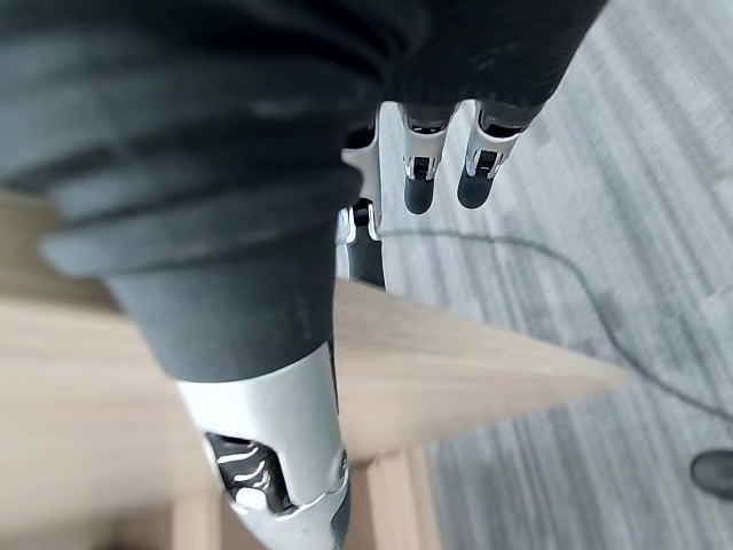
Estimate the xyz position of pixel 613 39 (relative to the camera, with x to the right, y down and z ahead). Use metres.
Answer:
(0.461, -0.443, 0.624)

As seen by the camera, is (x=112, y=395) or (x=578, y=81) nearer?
(x=112, y=395)

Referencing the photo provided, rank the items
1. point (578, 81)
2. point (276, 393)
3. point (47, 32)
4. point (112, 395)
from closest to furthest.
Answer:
point (47, 32) → point (276, 393) → point (112, 395) → point (578, 81)

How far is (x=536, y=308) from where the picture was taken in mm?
660

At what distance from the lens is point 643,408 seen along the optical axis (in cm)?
53.5

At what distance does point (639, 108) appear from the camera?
0.587 meters

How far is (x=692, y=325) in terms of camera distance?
1.673 ft

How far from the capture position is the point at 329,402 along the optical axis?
0.255 ft

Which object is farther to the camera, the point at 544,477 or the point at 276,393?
the point at 544,477

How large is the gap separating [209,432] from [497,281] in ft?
2.384

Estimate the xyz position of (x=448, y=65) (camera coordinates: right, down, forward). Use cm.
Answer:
(1.8, -4.0, 6.5)

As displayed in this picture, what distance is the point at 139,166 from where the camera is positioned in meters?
0.041

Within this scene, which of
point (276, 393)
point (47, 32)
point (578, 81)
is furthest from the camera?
point (578, 81)

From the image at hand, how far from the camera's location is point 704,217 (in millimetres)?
515

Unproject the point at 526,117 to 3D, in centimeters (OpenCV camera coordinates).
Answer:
(6.6, -6.6, 13.5)

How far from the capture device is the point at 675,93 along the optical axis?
1.828ft

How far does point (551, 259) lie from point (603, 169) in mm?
168

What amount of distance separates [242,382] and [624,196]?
725mm

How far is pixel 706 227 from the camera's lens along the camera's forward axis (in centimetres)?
51.3

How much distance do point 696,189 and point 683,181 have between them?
0.073ft

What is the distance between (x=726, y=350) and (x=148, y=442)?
2.236 ft

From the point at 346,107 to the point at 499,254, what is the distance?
0.738 metres

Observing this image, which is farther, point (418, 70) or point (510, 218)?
point (510, 218)
